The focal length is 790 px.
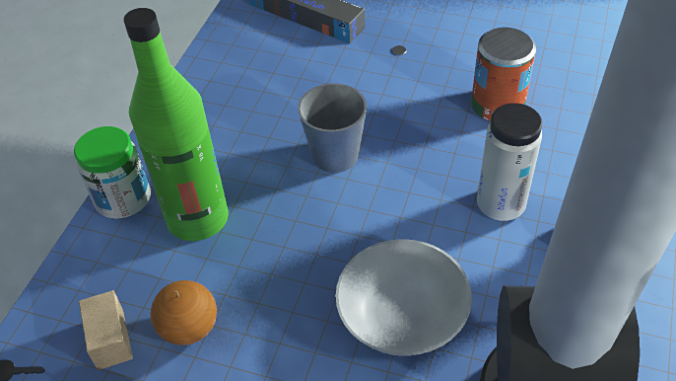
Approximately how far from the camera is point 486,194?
928mm

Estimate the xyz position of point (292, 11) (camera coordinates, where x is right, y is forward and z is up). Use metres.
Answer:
(-0.069, 1.200, 0.272)

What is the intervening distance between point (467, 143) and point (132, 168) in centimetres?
42.7

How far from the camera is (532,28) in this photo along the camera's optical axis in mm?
1186

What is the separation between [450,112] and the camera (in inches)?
42.40

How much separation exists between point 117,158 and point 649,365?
63.1 cm

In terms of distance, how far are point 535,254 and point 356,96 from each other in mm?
293

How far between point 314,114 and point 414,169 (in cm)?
14.6

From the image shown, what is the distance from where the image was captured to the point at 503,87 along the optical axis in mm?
1005

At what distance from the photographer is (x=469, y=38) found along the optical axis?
3.860ft

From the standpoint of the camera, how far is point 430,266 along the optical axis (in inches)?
34.99

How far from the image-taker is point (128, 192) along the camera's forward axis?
947 millimetres

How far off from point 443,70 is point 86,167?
0.51m

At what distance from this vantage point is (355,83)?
3.679ft

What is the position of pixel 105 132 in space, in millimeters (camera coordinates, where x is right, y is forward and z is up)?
(-272, 936, 68)

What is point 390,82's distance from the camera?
112.0cm

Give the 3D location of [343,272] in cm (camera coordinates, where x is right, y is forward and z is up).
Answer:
(0.6, 86.5, -9.1)
